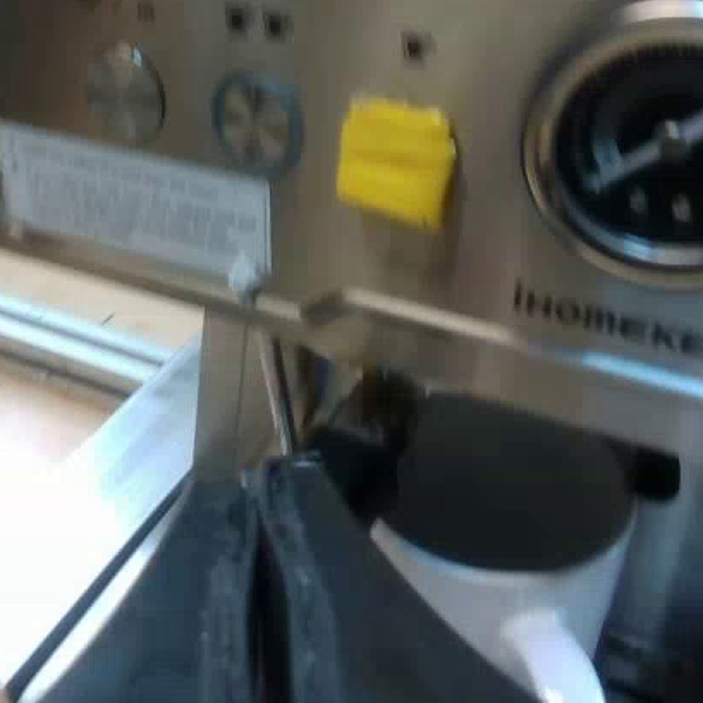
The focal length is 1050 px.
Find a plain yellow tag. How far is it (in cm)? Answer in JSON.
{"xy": [392, 158], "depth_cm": 19.1}
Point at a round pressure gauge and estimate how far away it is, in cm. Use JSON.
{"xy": [664, 152], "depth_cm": 17.5}
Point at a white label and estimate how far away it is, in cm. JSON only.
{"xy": [131, 196], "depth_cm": 22.6}
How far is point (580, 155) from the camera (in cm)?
18.0
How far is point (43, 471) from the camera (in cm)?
53.3
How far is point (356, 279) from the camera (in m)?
0.210
